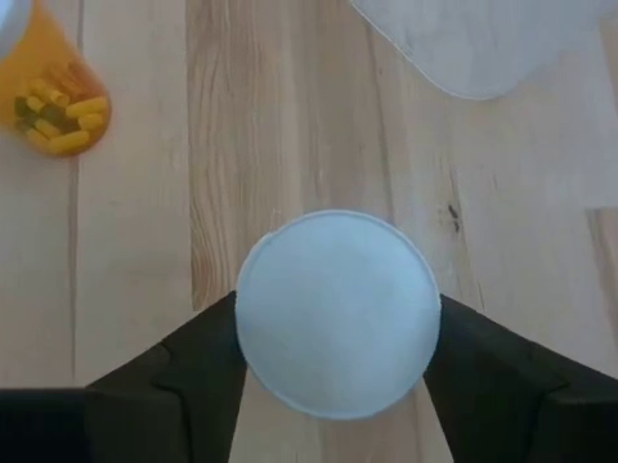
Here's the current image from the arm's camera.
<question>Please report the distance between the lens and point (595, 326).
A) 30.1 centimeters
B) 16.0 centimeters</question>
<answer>B</answer>
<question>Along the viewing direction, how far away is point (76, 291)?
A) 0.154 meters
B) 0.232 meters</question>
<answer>A</answer>
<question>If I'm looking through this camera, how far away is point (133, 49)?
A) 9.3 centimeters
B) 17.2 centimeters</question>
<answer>B</answer>
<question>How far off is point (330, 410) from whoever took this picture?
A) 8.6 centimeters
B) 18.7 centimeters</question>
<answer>A</answer>
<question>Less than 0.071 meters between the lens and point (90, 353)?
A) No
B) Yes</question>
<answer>A</answer>
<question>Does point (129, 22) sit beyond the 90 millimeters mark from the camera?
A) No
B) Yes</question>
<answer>B</answer>
